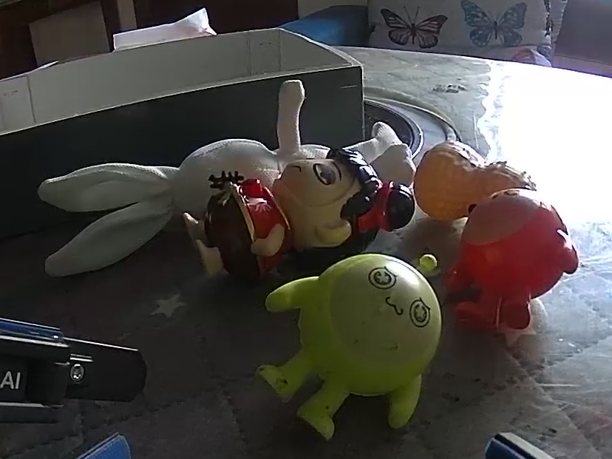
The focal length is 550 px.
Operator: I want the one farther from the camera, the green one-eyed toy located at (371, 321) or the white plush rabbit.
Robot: The white plush rabbit.
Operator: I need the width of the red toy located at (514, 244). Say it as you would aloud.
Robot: Forty-four millimetres.
